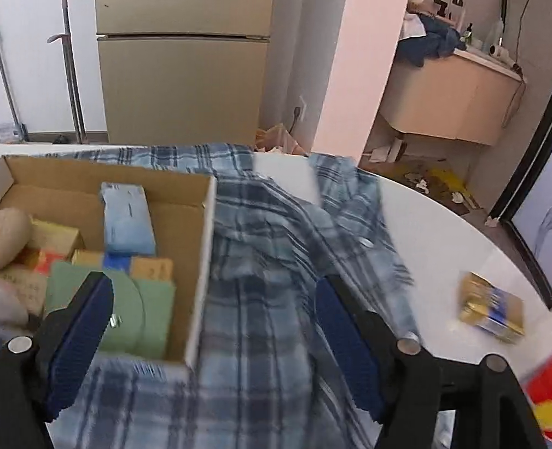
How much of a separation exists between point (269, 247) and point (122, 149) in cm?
22.9

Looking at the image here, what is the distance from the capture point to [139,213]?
10.73 inches

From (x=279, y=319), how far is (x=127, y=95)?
0.941 metres

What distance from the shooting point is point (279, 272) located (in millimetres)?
295

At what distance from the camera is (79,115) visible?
1111 mm

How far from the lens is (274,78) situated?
4.952 feet

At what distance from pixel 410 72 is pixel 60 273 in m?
1.306

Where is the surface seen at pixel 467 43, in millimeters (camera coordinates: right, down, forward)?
(1099, -912, 1420)

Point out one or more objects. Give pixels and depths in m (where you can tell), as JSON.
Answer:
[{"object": "white round table", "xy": [431, 240], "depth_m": 0.378}, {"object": "open cardboard box", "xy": [204, 240]}, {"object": "small gold box", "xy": [492, 308]}, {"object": "blue tissue pack", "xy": [128, 218], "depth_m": 0.262}, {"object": "green snap pouch", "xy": [147, 305], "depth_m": 0.221}, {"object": "blue plaid shirt", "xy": [267, 262], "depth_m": 0.300}]

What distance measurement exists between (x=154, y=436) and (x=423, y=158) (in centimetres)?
216.1

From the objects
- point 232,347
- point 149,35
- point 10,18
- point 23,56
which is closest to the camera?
point 232,347

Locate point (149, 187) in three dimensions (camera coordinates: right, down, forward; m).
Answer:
(-0.123, -0.035, 0.310)

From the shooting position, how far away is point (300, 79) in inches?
54.38

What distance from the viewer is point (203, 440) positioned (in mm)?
188

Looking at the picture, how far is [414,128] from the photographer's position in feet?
4.354

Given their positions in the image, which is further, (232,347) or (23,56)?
(23,56)

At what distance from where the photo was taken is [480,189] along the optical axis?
70.54 inches

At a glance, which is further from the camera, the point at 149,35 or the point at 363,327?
the point at 149,35
